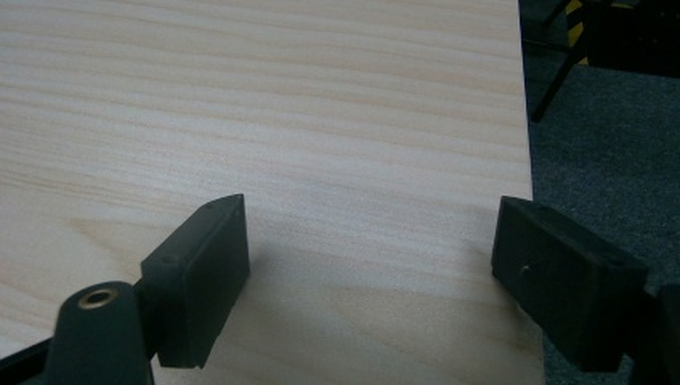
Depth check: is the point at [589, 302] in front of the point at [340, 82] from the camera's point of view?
Yes

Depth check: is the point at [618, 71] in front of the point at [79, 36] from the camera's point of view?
No

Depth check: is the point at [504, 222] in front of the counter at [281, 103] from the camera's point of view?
Yes

